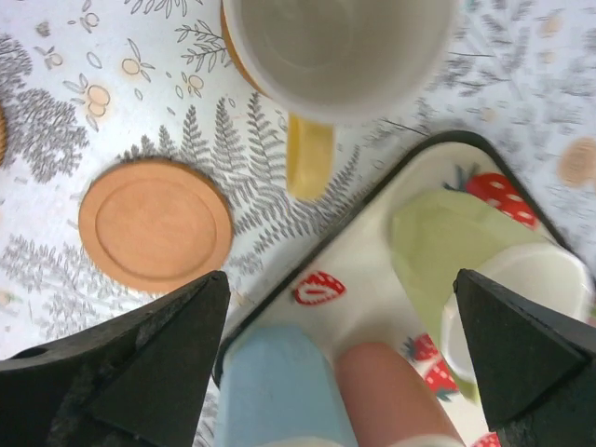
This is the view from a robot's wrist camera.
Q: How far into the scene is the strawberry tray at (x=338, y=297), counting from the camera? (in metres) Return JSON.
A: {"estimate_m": 0.306}
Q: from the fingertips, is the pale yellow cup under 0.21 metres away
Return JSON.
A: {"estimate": true}
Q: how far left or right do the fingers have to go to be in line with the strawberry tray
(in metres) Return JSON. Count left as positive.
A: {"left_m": 0.003}
